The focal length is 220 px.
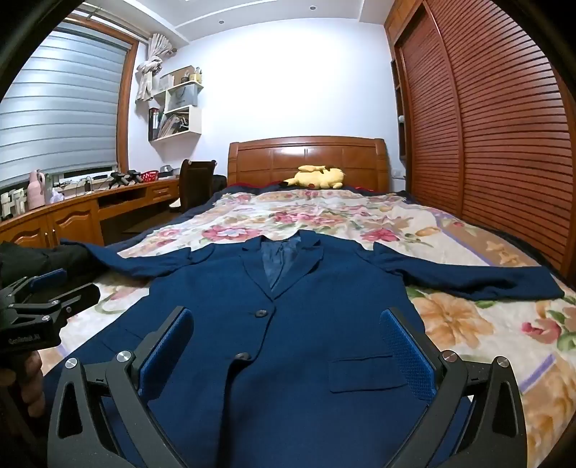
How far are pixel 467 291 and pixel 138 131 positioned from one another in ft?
8.104

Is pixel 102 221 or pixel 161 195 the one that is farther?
pixel 161 195

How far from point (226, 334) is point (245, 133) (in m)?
1.982

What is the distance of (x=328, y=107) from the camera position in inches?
65.97

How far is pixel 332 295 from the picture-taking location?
33.8 centimetres

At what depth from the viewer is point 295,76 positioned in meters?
1.619

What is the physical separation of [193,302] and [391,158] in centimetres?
196.0

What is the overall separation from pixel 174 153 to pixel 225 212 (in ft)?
4.649

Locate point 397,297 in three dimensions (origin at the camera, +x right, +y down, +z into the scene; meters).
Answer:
(0.173, 0.082, 0.307)

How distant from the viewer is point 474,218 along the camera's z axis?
2.234 feet

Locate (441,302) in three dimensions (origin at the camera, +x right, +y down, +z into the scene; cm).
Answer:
(25.6, 9.4, 29.0)

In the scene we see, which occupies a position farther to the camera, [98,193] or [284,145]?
[284,145]

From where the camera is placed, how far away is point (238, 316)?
0.300 metres

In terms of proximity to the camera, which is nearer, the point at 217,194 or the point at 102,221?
the point at 102,221

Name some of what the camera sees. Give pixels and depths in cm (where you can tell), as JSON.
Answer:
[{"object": "navy blue suit jacket", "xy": [288, 324], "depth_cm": 27.8}, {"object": "wooden desk", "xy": [72, 212]}]

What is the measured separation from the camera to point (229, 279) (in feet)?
1.363

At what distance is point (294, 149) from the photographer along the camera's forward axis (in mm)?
1765

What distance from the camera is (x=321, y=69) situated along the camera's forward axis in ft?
5.116
